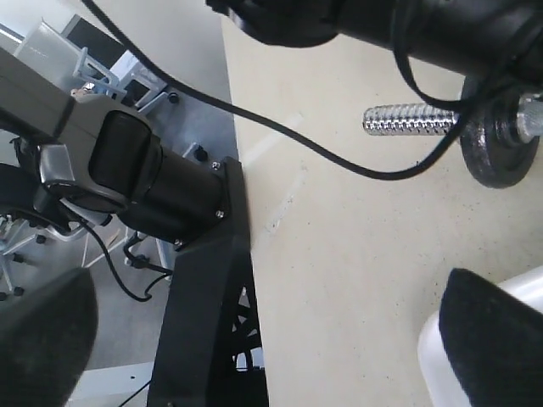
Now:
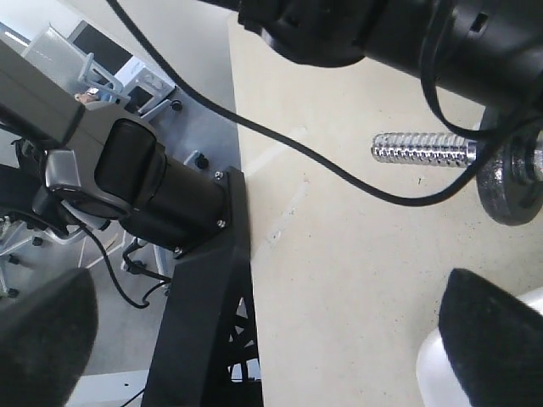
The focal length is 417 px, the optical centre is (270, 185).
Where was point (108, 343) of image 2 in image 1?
[114, 337]
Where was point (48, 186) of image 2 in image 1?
[44, 181]
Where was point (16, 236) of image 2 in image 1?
[19, 234]
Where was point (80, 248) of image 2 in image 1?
[83, 243]
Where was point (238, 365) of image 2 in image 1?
[243, 354]
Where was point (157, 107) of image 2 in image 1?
[154, 100]
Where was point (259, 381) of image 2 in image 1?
[263, 369]
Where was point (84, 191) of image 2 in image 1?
[79, 185]
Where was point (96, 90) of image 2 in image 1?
[92, 85]
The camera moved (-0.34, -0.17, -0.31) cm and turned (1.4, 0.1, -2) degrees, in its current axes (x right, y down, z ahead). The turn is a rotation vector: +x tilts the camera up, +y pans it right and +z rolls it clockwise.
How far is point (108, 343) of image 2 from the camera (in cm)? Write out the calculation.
Match in image 1: (114, 337)
Lens distortion: small
With the camera's turn undone = (114, 337) rotated by (-1.4, -0.1, 2) degrees = (106, 343)
Parallax in x = 106 - 108 = -2 px, too small to triangulate
Depth by eye: about 214.5 cm
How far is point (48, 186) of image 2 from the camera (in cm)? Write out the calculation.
Match in image 1: (44, 181)
Lens distortion: small
With the camera's turn undone = (44, 181) rotated by (-1.4, -0.1, 2) degrees = (43, 183)
Parallax in x = 43 - 48 = -5 px, too small to triangulate
Depth by eye: about 39.0 cm
